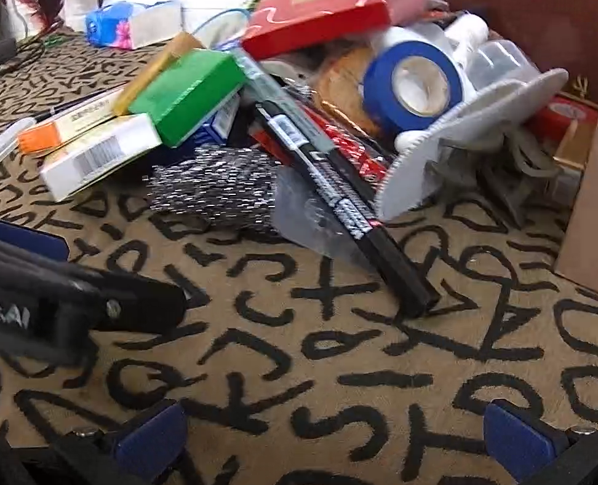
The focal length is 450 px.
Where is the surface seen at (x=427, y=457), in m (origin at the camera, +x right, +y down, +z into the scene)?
(0.043, 0.072, 0.138)

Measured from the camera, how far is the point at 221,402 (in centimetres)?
15.7

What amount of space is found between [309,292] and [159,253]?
3.21 inches

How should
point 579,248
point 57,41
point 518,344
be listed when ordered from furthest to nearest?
point 57,41 > point 579,248 > point 518,344

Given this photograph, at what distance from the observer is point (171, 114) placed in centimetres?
24.4

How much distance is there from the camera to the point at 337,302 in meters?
0.20

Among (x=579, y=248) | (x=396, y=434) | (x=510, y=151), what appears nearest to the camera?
(x=396, y=434)

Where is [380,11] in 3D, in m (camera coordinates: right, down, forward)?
(0.049, -0.150, 0.267)

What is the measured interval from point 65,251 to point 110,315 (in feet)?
0.27

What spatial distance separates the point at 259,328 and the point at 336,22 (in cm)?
20.6

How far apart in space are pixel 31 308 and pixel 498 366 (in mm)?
161

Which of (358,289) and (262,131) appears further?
(262,131)

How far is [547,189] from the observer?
23.1cm

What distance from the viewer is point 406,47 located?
0.24m

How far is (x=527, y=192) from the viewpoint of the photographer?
228 mm

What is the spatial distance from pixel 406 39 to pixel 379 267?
16.9 cm

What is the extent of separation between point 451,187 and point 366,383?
139 millimetres

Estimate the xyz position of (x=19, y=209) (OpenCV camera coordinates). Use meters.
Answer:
(-0.198, -0.028, 0.283)

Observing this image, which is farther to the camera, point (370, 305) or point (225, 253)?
point (225, 253)

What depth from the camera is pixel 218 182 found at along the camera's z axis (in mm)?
215

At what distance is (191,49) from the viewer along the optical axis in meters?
0.29

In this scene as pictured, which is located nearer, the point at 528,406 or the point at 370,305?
the point at 528,406

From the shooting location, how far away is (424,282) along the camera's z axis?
0.19 m
